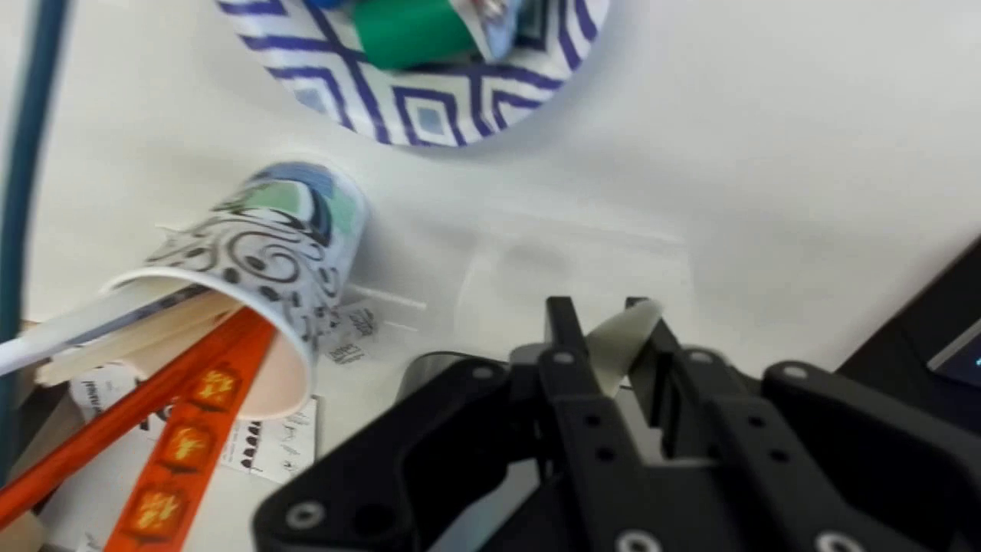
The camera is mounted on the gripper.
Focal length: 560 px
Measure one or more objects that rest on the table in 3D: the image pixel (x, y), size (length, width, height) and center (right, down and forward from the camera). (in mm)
patterned paper cup: [283, 245]; [87, 52, 108]; [-89, -9, 262] mm

